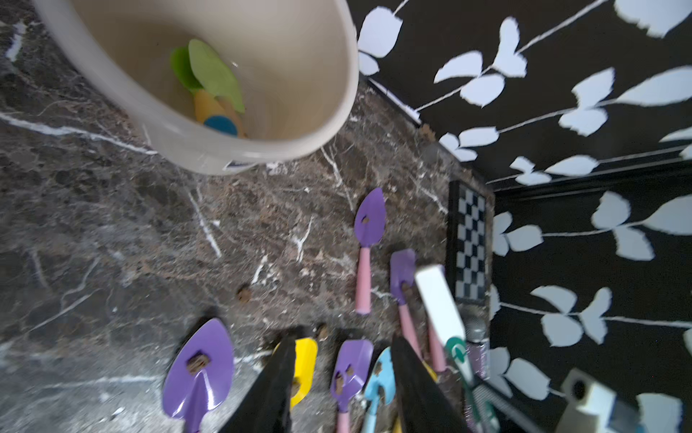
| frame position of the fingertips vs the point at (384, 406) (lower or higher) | higher |
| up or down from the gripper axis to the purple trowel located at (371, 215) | down |
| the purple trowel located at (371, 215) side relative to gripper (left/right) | right |
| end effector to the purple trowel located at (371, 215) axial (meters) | 0.345 |
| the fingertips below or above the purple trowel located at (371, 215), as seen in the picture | below |
